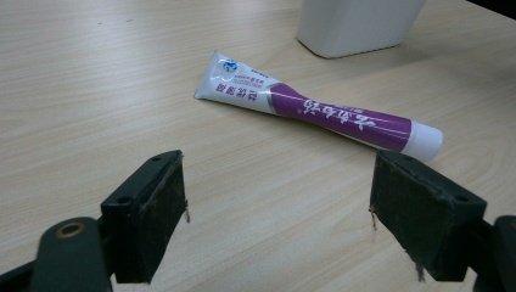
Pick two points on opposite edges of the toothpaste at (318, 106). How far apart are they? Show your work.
True size ≈ 19.0 cm
Opposite edges: (205, 75), (442, 141)
Size in the image = √((442 - 205)² + (141 - 75)²) = 246 px
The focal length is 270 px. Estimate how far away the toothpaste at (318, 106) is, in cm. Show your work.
Depth = focal length · true size / size in the image = 270 · 19.0 / 246 = 20.9 cm
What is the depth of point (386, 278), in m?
0.143
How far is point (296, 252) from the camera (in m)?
0.148
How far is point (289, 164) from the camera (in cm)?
19.2
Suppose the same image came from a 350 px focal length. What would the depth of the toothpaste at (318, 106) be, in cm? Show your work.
Depth = focal length · true size / size in the image = 350 · 19.0 / 246 = 27.0 cm
